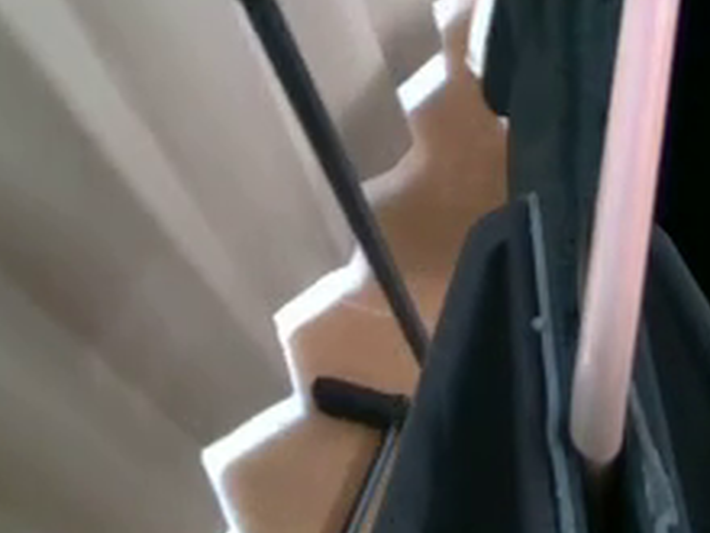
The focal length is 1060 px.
Q: How far do you reckon the surface at (24,234) is from the surface at (372,137)?
A. 571 mm
B. 966 mm
A: A
Q: Give an estimate of the distance between the surface at (82,337) and the surface at (230,298).
A. 738 mm
B. 81 mm
C. 170 mm
D. 354 mm
A: C
Q: The surface at (82,337) or the surface at (453,95): which one is nearer the camera?
A. the surface at (82,337)
B. the surface at (453,95)
A: A
Q: Work out how far the surface at (24,234) is from the camera's viewpoint.
A. 934 mm
B. 596 mm
C. 242 mm
D. 380 mm
A: A
Q: Of the surface at (372,137) and the surface at (230,298), which lies nearer to the camera?
A. the surface at (372,137)
B. the surface at (230,298)
A: B
Q: Compute the depth of the surface at (169,379) in camera coordinates.
A. 2399 mm
B. 1678 mm
C. 1174 mm
A: C
Q: What distance is the surface at (372,24) from the camera at?
A. 757 mm
B. 1323 mm
C. 434 mm
A: B
Q: How far are the surface at (169,379) and the surface at (372,24) from each other?
A. 341 mm
B. 743 mm
C. 504 mm
D. 231 mm
A: C
